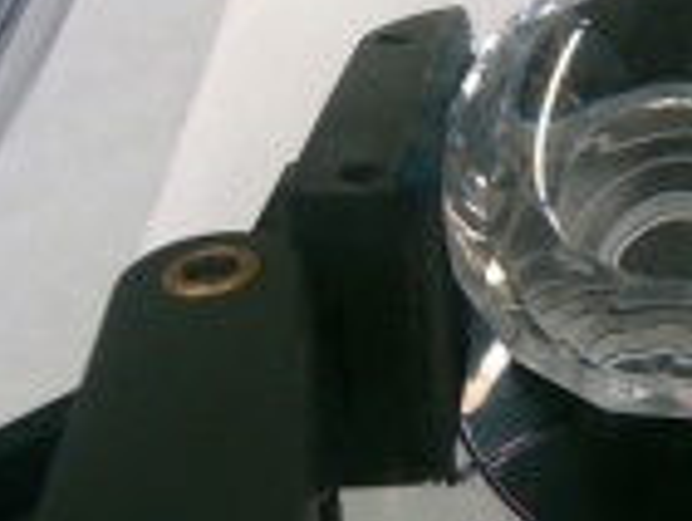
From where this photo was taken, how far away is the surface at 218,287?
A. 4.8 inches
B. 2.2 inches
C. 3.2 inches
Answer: C. 3.2 inches
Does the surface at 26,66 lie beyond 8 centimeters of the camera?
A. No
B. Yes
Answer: B. Yes
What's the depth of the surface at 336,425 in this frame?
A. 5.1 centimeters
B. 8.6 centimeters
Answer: B. 8.6 centimeters
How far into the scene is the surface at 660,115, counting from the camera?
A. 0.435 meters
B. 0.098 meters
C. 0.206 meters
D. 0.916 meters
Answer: B. 0.098 meters
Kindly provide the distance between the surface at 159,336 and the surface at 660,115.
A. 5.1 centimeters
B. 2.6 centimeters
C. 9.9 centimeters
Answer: A. 5.1 centimeters
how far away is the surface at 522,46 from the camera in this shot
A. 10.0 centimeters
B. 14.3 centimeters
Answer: A. 10.0 centimeters
